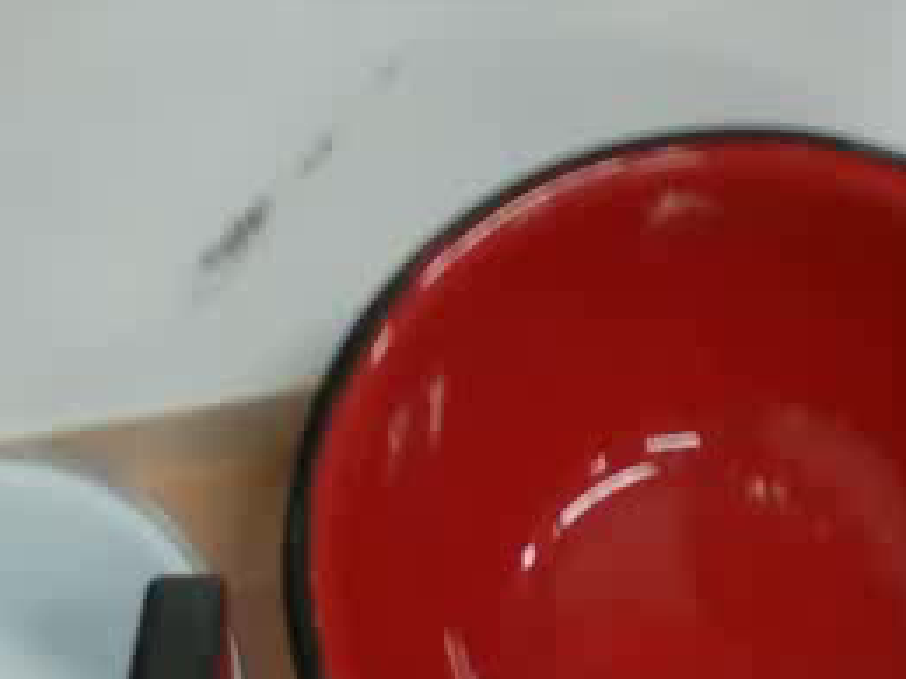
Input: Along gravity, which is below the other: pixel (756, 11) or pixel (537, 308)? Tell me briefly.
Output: It's pixel (756, 11).
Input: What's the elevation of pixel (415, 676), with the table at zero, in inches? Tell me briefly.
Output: Its height is 1.3in.
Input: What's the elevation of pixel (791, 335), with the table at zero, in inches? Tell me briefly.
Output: It's 1.5in up.
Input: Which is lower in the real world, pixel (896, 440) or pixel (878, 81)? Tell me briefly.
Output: It's pixel (878, 81).
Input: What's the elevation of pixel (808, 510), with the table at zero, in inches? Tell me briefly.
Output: Its height is 0.6in.
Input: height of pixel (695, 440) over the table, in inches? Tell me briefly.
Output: It's 0.7in up.
